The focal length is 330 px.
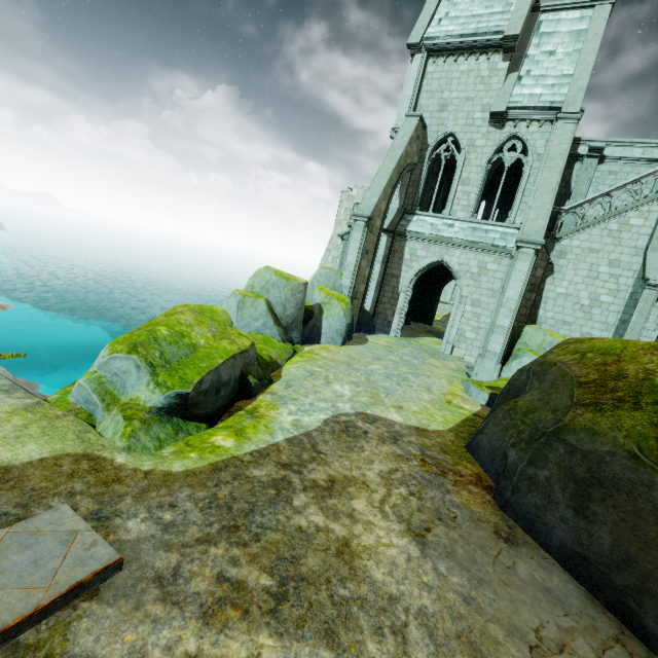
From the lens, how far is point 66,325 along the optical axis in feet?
105

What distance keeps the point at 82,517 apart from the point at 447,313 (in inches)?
1562

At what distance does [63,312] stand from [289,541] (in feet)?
258

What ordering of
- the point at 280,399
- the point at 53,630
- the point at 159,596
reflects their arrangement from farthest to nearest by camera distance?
the point at 280,399
the point at 159,596
the point at 53,630

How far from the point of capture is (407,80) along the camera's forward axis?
18.4 metres

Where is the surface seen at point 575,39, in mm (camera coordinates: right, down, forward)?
(12174, -14309, 16266)

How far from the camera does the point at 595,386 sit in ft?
19.7

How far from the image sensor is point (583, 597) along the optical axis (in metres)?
4.10

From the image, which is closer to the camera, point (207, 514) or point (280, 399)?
point (207, 514)

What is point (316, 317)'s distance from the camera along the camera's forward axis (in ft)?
46.1

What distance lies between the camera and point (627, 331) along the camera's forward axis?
14.4m

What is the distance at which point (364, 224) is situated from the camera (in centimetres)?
1519

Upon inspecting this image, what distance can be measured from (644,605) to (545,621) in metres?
1.26

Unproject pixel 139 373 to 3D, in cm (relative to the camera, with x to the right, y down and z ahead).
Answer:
(-329, 78, 571)

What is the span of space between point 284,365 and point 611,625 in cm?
859

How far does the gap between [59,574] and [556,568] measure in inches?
227

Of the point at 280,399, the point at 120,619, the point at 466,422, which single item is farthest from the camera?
the point at 466,422

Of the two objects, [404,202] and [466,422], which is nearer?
[466,422]

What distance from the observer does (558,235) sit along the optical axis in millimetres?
16344

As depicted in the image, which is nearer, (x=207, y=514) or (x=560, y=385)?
(x=207, y=514)

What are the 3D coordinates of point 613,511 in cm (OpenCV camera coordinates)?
(385, 247, 445)

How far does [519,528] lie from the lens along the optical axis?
201 inches

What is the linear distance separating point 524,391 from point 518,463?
2700mm
